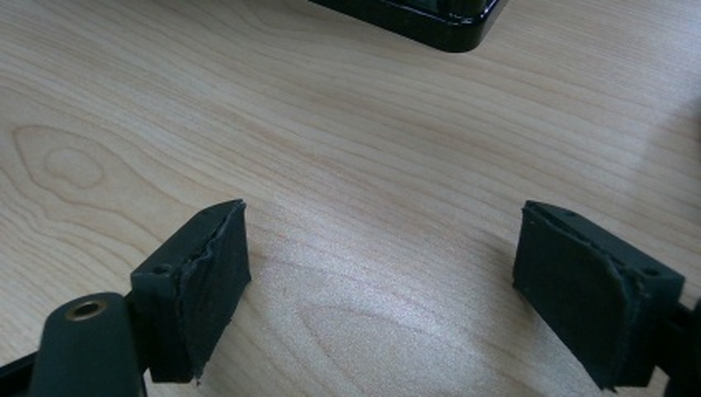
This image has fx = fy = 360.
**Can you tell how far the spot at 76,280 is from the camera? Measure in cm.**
10.1

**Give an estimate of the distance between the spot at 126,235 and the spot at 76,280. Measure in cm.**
1.7

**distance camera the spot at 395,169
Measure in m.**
0.119

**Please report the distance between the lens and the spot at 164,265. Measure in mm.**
58

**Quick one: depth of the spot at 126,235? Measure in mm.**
108

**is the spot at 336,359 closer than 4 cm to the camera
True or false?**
False

